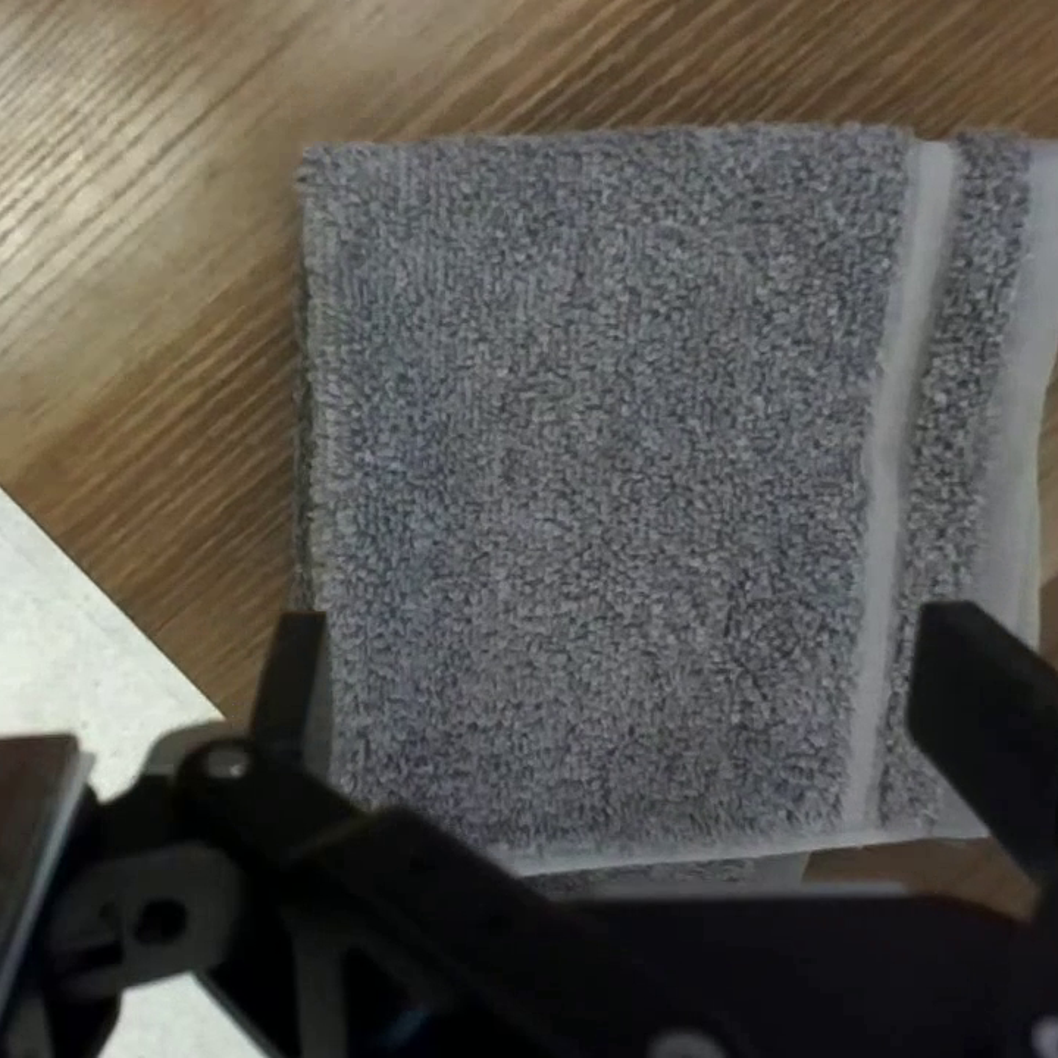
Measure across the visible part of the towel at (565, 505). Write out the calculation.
True span ≈ 17.7 cm
Opposite edges: (302, 503), (1039, 511)
Span in the image = √((1039 − 302)² + (511 − 503)²) = 737 px
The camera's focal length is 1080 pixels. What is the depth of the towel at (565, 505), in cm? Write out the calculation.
Depth = focal length × true span / span in the image = 1080 × 17.7 / 737 = 25.9 cm
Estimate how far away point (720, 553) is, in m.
0.263
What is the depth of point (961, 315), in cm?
25.0
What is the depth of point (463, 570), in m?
0.261
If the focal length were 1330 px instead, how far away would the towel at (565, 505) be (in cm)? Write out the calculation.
Depth = focal length × true span / span in the image = 1330 × 17.7 / 737 = 31.9 cm
